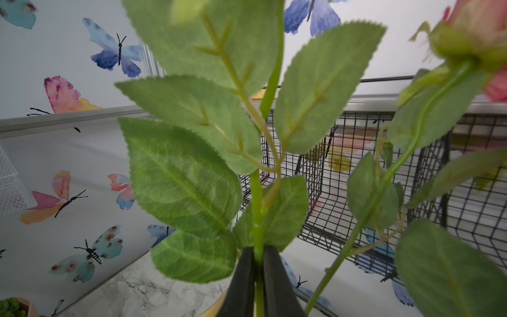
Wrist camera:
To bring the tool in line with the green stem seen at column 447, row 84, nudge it right.
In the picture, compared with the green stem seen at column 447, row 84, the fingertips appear lower.
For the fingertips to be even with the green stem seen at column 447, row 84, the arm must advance 5.3 centimetres.
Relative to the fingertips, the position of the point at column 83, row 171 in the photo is higher.
